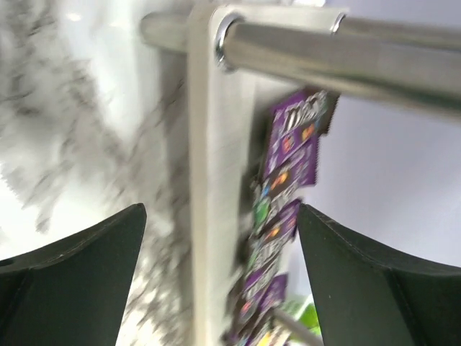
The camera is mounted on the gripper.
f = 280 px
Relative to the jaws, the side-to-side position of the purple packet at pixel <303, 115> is 6.7 cm right.
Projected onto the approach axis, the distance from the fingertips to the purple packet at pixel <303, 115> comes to 11.2 cm.
